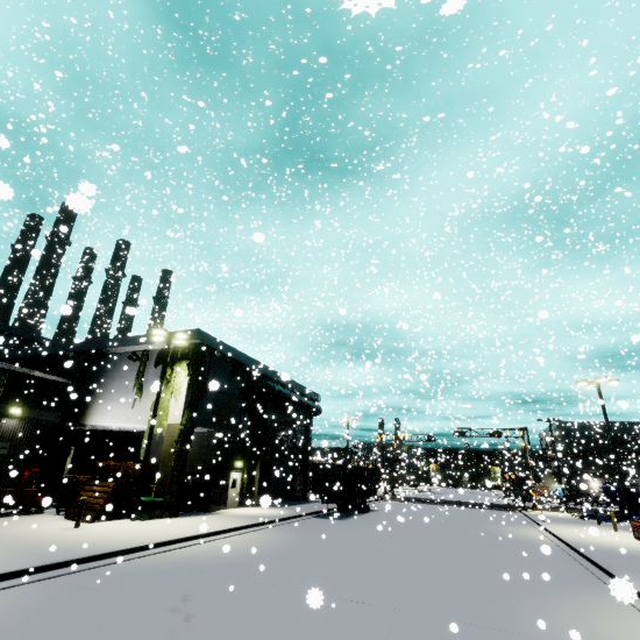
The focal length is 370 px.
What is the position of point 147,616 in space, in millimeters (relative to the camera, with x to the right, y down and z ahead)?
(-3740, 6387, 7846)

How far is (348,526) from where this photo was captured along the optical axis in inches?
918

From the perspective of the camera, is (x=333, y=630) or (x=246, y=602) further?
(x=246, y=602)

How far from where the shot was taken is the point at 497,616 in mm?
9549

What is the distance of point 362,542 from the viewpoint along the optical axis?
18.2 m

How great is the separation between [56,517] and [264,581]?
14666mm

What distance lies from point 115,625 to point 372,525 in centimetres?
2017

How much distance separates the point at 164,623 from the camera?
7577mm

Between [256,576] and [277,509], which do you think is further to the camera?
[277,509]

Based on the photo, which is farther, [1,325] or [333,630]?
[1,325]

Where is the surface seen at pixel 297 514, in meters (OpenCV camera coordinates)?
(-1.64, 13.17, 25.05)

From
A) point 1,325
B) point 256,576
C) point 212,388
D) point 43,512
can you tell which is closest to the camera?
point 212,388

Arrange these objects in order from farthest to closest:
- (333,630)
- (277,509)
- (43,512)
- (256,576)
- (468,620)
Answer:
(277,509)
(43,512)
(256,576)
(468,620)
(333,630)

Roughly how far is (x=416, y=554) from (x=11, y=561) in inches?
574

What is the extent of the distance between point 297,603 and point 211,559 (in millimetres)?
5141

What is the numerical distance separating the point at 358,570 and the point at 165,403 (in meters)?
15.1

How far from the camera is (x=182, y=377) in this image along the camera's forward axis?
22.5m

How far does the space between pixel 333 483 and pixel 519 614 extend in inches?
720

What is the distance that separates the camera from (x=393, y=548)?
17.2 metres

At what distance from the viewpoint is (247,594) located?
973 centimetres

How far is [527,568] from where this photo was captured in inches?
596

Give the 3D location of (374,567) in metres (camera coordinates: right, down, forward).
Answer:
(1.87, 8.92, 13.56)

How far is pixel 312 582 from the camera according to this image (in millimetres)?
11181
